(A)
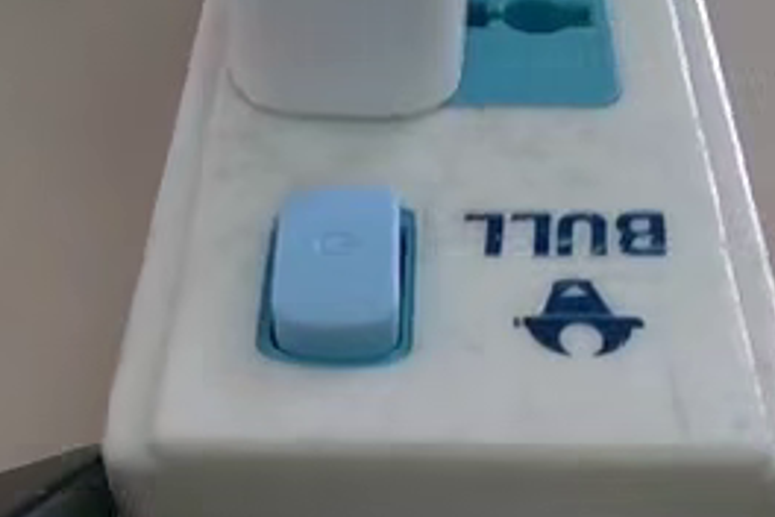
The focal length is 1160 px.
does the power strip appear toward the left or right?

right

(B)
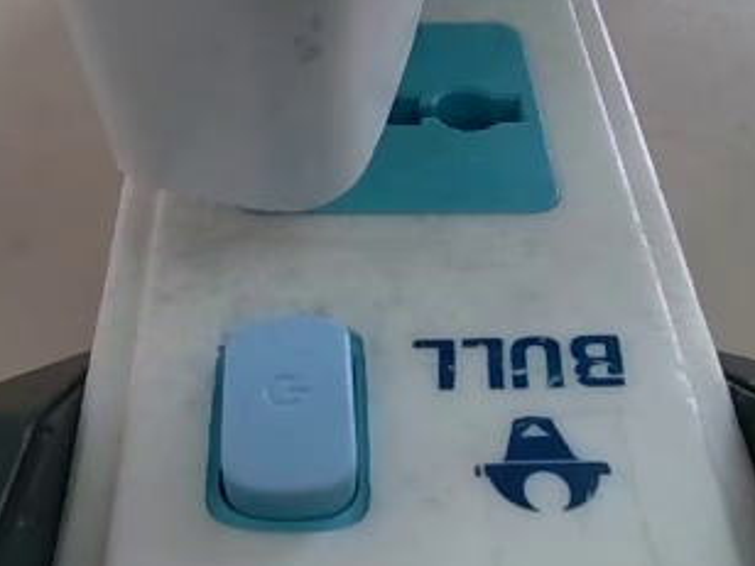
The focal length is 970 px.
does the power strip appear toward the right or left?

right

